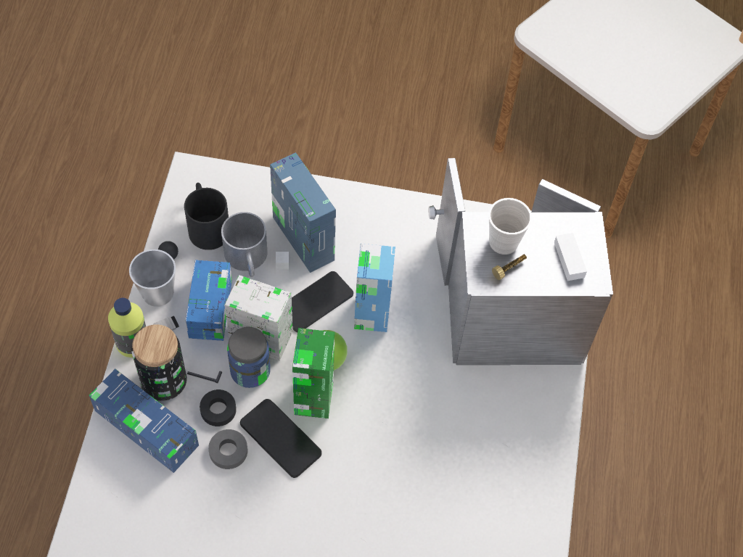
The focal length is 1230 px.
how much farther the spot at pixel <603, 547> is than the spot at pixel <157, 343>: 0.6 metres
camera-to-spot at pixel <162, 367> distance: 2.2 metres
range to the spot at pixel <586, 228>: 2.2 metres
